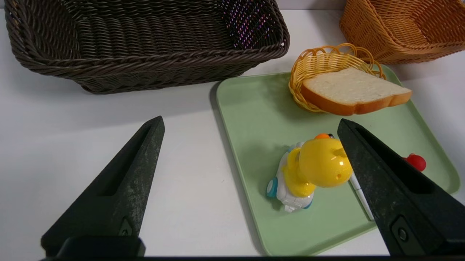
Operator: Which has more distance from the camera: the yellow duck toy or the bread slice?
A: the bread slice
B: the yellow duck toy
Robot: A
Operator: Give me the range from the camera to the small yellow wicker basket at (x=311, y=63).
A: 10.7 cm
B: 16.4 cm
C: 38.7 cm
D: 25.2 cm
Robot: C
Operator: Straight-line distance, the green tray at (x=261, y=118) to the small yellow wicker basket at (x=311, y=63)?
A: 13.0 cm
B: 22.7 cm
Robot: A
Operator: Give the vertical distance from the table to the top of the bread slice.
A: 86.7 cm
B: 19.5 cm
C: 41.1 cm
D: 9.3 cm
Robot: D
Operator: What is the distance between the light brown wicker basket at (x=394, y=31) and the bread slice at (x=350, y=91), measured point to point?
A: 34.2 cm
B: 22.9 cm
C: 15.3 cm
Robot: A
